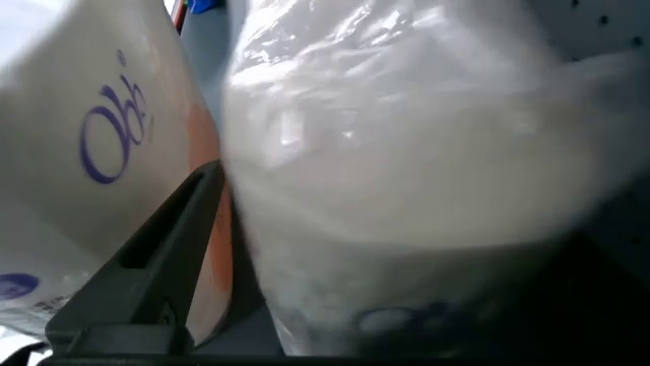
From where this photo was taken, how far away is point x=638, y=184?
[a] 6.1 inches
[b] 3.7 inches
[a]
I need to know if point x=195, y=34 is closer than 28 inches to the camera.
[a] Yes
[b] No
[a]
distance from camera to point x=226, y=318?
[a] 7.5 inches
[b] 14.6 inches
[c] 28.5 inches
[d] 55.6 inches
[a]
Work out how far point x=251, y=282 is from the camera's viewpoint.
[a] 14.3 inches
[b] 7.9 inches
[b]
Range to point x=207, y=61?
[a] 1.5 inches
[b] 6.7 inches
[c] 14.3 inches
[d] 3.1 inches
[c]
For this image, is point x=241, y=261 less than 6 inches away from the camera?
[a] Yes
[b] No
[b]
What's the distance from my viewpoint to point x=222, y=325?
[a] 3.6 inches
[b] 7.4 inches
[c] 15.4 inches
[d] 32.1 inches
[b]
